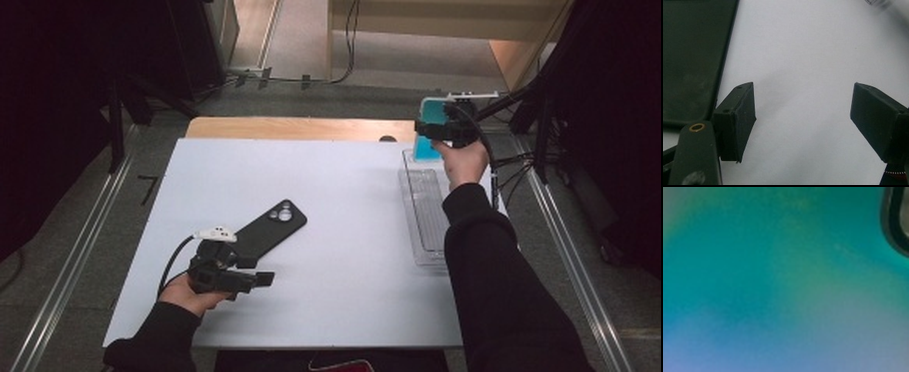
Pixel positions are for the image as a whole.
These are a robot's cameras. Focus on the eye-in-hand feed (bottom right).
Along the viewing direction, how far away is the translucent phone case at (793, 323)? 3.1 inches
Along the viewing direction, how far away is the spot at (819, 351)? 3.2 inches
Along the viewing direction, how far away is the spot at (793, 340)? 3.2 inches
